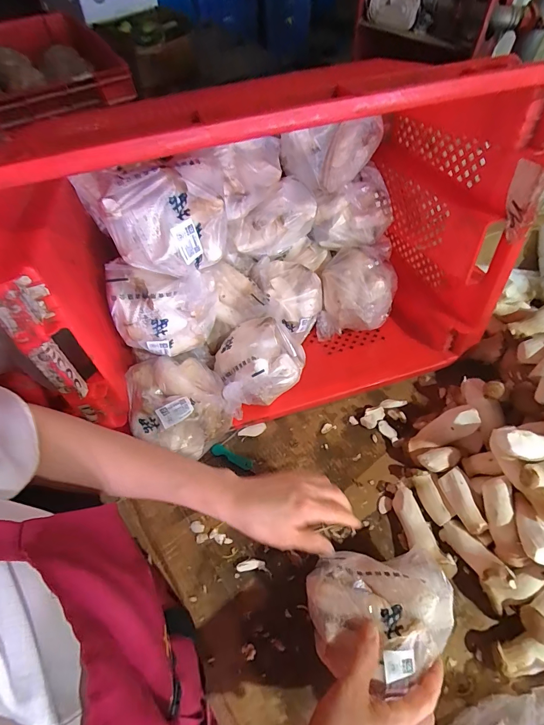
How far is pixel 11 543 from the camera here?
210 mm

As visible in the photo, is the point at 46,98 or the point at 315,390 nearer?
the point at 315,390

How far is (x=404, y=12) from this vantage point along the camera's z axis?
1.609 metres

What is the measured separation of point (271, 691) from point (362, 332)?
0.539 metres

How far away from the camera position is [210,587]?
0.471 m

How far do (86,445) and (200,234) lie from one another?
27.4cm

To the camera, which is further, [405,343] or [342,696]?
[405,343]

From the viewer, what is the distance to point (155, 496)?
37.2 centimetres

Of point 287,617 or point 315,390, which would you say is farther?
point 315,390

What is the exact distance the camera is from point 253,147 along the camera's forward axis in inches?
20.55

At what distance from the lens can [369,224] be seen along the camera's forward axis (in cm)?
60.8

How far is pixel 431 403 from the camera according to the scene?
24.05 inches

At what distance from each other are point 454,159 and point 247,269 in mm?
349

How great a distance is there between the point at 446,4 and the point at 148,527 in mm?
2185

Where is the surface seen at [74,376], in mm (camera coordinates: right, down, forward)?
(-239, 17, 435)

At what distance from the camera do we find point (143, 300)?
1.523ft

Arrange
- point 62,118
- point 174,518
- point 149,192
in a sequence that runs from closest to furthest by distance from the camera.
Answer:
point 149,192 < point 174,518 < point 62,118

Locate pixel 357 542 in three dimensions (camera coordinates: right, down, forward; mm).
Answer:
(118, 249, 497)

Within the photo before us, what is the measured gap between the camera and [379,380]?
62.1cm

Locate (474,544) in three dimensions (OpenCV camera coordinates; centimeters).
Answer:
(26.1, 23.5, 46.3)

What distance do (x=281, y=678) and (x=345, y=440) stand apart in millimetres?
313

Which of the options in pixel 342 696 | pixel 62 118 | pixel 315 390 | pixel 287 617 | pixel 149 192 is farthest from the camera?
pixel 62 118

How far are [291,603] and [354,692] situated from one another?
0.539 feet
